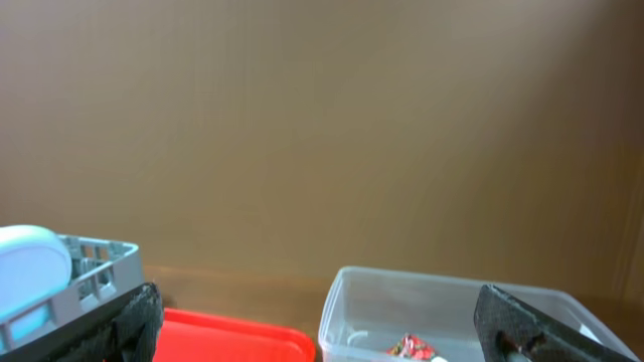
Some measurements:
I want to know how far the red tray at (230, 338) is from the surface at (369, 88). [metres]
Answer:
Around 0.472 metres
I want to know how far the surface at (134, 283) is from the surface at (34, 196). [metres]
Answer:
Around 0.392 metres
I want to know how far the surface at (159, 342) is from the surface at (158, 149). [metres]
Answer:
Around 0.366 metres
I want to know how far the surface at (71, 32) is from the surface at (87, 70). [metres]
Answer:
Around 0.075 metres
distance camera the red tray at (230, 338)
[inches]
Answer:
Around 19.0 inches
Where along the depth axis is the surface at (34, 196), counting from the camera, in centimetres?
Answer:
Around 71.6 centimetres
